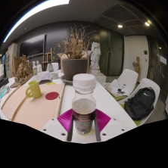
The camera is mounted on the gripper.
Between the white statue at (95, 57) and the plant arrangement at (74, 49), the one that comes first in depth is the plant arrangement.
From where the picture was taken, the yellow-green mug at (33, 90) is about 30.6 centimeters away.
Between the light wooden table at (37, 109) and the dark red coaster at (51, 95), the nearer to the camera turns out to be the light wooden table.
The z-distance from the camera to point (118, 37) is 261.8 centimeters.
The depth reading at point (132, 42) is 223.1 centimeters.
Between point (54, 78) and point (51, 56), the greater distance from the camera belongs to point (51, 56).
